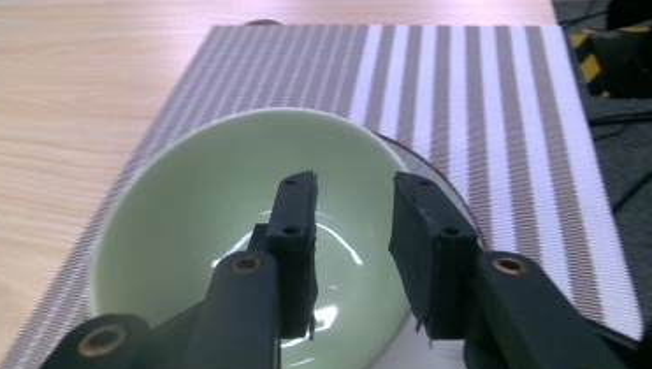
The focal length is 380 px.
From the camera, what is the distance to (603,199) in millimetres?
206

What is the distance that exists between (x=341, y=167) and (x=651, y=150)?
3.754 ft

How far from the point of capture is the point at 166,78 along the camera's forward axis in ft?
1.067

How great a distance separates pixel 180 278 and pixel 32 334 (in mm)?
105

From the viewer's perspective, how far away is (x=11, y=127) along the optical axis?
313 millimetres

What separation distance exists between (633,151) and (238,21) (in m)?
1.059

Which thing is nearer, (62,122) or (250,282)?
(250,282)

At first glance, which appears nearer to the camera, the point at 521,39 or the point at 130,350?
the point at 130,350

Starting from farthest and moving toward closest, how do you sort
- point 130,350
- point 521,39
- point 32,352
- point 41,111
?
1. point 41,111
2. point 521,39
3. point 32,352
4. point 130,350

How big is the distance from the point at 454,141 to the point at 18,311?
0.904 ft

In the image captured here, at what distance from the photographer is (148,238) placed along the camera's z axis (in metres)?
0.160

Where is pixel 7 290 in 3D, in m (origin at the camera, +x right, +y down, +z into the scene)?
(-0.187, 0.063, 0.221)

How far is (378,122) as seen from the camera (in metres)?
0.261

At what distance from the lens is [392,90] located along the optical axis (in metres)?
0.278

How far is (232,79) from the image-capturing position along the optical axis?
31.0 centimetres

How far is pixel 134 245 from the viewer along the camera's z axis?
15.4 centimetres

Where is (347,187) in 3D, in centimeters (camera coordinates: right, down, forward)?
(1.0, 0.1, 17.4)

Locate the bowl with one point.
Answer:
[239,234]
